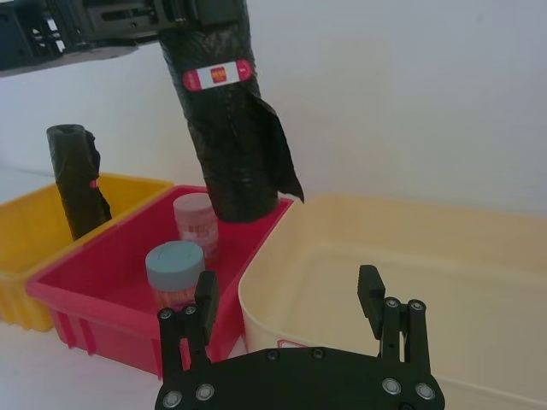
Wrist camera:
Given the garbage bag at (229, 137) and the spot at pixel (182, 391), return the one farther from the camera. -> the garbage bag at (229, 137)
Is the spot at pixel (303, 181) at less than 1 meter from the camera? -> yes
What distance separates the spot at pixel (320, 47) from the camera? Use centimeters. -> 43.8 centimeters
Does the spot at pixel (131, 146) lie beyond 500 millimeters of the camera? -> yes
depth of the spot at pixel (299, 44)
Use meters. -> 0.445 meters
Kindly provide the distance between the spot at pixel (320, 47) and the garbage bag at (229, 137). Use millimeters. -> 318 millimeters
